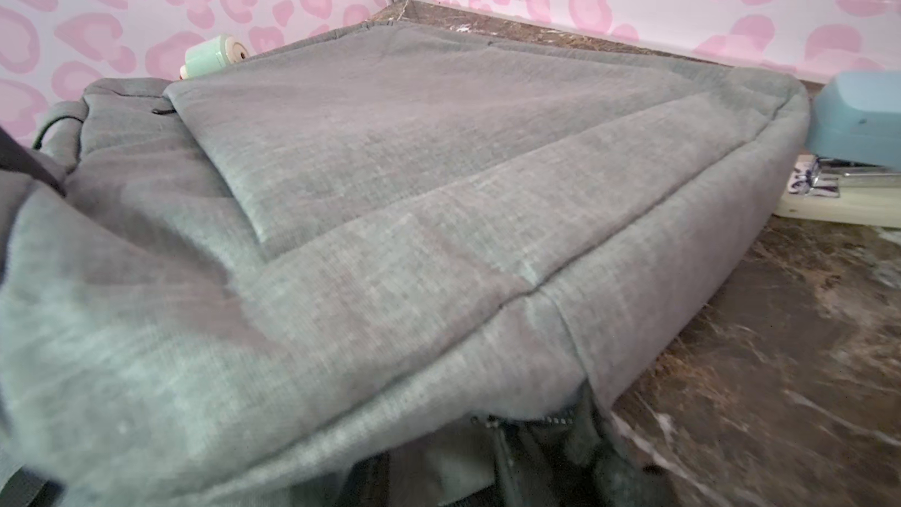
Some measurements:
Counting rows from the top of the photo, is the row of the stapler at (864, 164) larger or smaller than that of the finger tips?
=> The row number is smaller for the stapler at (864, 164).
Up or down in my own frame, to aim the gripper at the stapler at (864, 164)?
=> You'd move up.
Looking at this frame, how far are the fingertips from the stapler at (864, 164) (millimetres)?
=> That's about 260 mm.
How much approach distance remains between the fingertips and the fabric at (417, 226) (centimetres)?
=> Approx. 2.1 cm.
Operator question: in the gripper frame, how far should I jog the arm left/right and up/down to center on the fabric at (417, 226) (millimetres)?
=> Move 7 mm to the left and 49 mm up.
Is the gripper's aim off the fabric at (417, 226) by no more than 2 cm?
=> No
